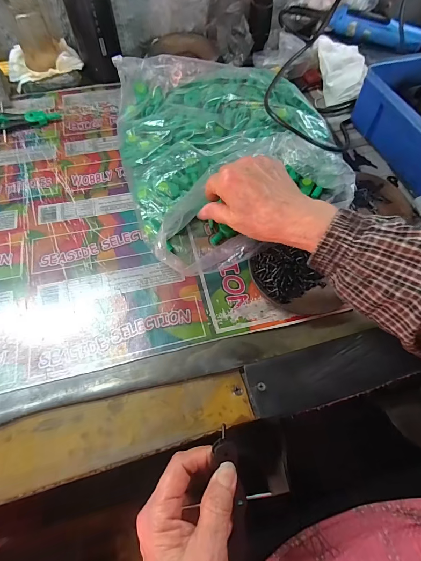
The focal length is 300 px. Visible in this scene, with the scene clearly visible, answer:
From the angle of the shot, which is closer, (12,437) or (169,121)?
(12,437)

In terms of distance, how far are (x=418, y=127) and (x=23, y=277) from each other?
0.49 metres

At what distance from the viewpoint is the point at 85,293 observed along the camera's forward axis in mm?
320

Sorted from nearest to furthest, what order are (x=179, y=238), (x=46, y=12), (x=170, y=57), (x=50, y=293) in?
(x=50, y=293)
(x=179, y=238)
(x=170, y=57)
(x=46, y=12)

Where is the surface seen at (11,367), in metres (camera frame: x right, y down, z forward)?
(-0.187, 0.081, 0.283)

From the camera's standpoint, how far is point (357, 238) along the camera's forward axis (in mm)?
242

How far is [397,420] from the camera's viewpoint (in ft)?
2.52

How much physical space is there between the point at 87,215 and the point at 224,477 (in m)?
0.32

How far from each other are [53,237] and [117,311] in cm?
12.8

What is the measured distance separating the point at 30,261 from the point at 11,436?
17.7 cm

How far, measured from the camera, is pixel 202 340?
0.970 ft

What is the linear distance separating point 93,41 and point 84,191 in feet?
0.86

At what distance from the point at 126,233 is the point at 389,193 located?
0.34m

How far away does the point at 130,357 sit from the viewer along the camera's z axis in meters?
0.29

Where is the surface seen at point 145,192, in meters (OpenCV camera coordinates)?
(-0.075, -0.102, 0.350)

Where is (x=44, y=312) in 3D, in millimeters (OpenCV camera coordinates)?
(-170, 33, 309)

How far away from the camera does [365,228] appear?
0.806 ft

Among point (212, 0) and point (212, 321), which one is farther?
point (212, 0)

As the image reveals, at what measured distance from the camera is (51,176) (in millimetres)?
403

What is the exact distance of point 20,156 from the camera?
1.376 ft

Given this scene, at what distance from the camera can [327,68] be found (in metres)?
0.50

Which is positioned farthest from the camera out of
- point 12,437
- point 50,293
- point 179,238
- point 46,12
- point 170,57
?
point 46,12

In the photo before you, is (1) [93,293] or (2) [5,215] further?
(2) [5,215]
